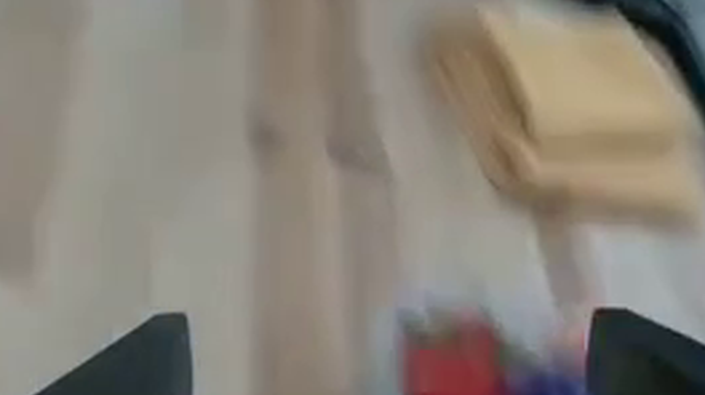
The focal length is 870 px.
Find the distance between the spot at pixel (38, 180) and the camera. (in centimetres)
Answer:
about 34.6 centimetres
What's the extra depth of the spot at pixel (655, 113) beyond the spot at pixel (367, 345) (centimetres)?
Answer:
about 21.0 centimetres
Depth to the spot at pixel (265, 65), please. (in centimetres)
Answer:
about 47.1 centimetres
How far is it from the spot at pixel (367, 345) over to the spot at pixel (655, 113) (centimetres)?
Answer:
about 31.2 centimetres
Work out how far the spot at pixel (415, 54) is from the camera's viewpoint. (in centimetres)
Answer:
about 55.6 centimetres
